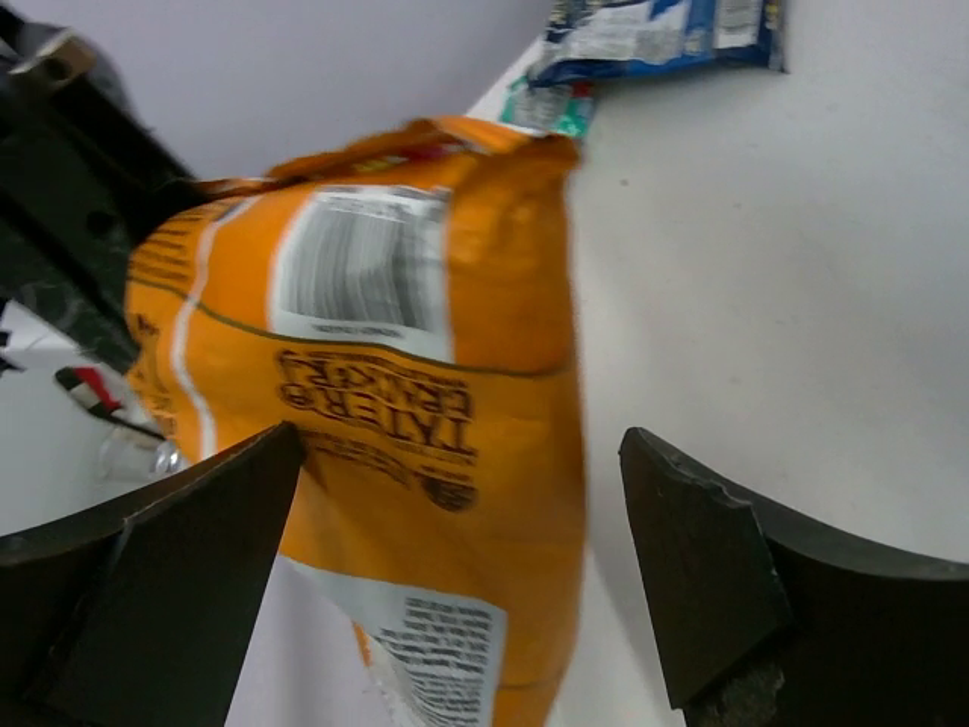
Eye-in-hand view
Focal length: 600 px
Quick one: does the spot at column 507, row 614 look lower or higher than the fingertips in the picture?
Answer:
lower
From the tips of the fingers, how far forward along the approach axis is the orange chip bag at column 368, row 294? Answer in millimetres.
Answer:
7
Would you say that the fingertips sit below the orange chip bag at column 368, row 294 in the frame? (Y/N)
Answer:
Y
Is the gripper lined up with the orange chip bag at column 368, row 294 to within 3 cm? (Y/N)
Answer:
N
